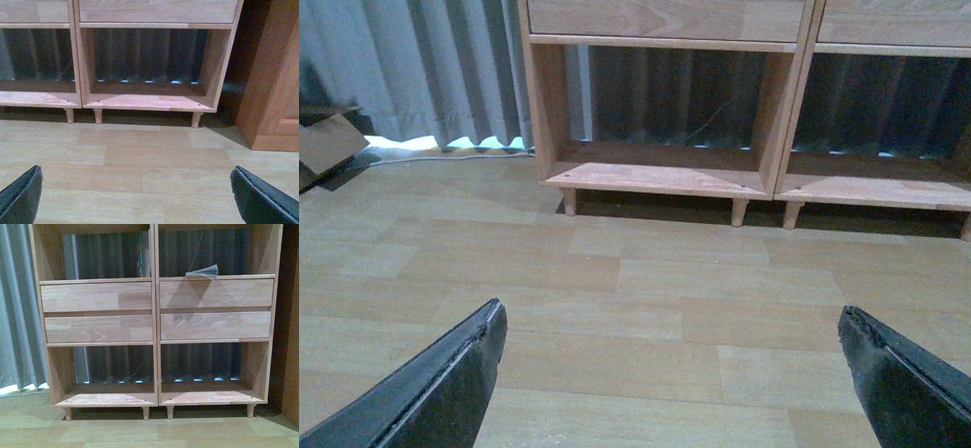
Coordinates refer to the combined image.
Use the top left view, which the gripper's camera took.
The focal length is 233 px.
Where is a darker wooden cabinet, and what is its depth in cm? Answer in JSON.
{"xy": [273, 68], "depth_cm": 80.0}
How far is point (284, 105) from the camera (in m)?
0.833
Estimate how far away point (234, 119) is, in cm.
106.8
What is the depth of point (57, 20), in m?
0.841
